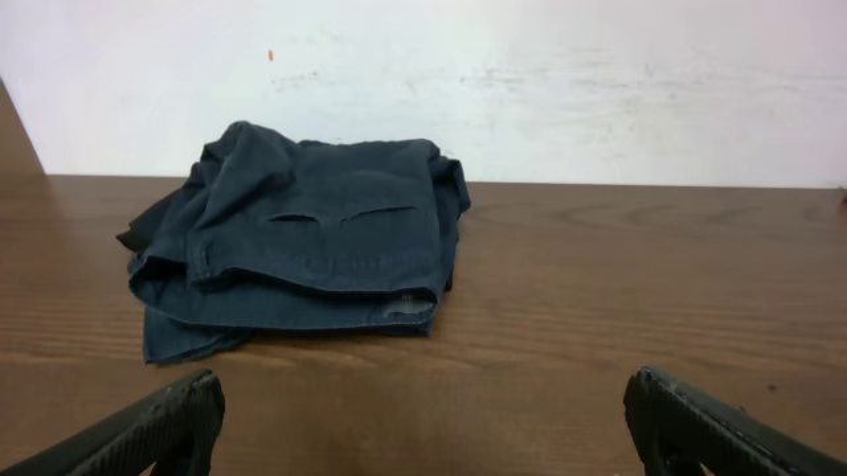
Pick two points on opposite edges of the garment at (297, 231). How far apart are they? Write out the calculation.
Real span ≈ 32.8 cm
Edges: (131, 249), (459, 214)
Span in the image = √((459 − 131)² + (249 − 214)²) = 330 px
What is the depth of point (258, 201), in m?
0.364
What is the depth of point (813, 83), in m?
0.563
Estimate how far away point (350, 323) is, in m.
0.297
